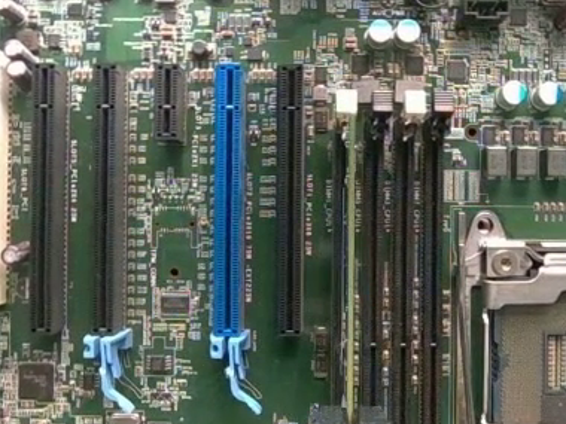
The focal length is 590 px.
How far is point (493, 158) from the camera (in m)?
0.201
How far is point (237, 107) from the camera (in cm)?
19.7
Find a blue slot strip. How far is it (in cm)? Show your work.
Location: (230, 341)
Opposite edges: (220, 64), (236, 396)
Apparent size = √((236 - 220)² + (396 - 64)²) = 332 px
Real size ≈ 11.0 cm
Distance from the camera = focal length · real size / apparent size = 590 · 11.0 / 332 = 19.5 cm
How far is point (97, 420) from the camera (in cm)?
20.3
